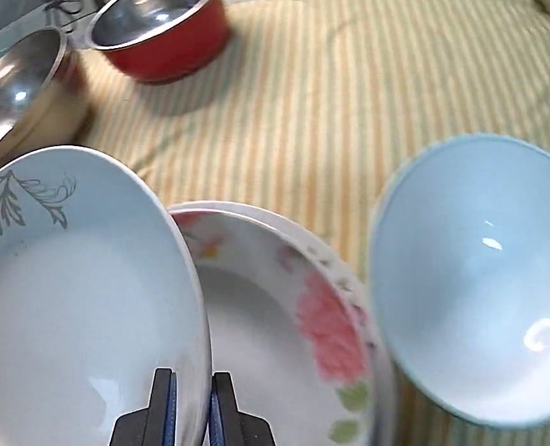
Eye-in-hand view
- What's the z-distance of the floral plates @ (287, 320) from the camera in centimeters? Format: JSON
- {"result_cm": 16.2}
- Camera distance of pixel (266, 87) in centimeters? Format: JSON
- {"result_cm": 25.1}
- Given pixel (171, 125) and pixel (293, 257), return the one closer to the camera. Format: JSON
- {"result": "pixel (293, 257)"}
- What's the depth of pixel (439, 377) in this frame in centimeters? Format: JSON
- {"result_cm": 11.8}
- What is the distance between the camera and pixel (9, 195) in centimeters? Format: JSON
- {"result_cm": 15.8}
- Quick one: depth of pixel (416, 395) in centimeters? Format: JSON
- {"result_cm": 15.4}
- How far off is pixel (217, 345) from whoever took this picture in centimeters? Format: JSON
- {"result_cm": 18.0}
